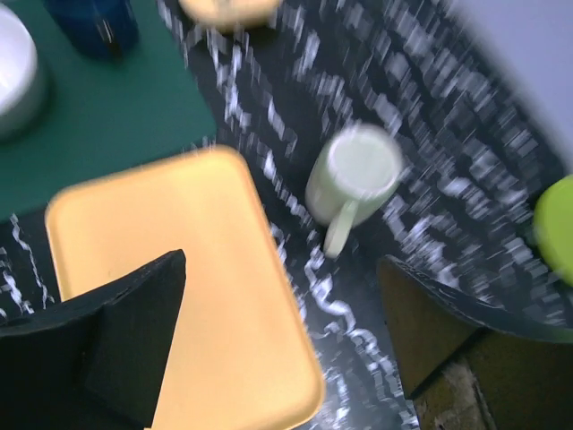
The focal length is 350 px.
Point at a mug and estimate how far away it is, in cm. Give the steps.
Location: (356, 169)
Edge pixels: (317, 159), (375, 211)
Size in pixels = sqrt((375 - 317)**2 + (211 - 159)**2) = 78 px
Real size ~ 7.8 cm
Distance from the camera = focal length * real size / size in pixels = 350 * 7.8 / 78 = 35.0 cm
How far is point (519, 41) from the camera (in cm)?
51.6
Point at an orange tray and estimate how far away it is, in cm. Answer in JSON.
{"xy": [243, 371], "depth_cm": 35.3}
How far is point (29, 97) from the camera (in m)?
0.35
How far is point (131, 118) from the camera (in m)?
0.42
